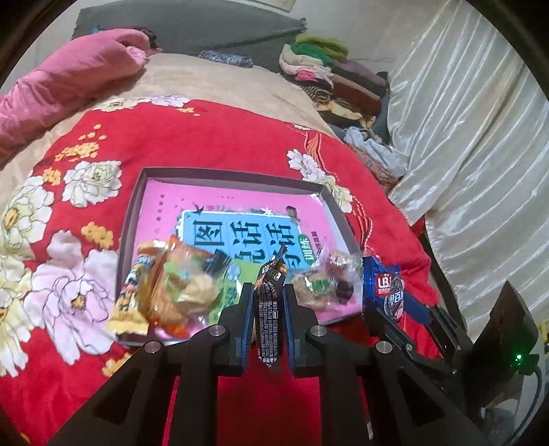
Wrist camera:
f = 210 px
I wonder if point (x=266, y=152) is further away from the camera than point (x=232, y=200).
Yes.

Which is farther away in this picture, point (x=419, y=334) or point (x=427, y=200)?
point (x=427, y=200)

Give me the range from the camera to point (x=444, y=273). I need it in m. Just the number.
1.117

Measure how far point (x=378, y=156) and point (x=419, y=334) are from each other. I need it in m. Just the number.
1.320

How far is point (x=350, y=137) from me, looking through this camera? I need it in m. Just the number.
1.378

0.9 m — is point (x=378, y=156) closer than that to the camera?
No.

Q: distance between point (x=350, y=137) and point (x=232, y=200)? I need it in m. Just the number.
1.428

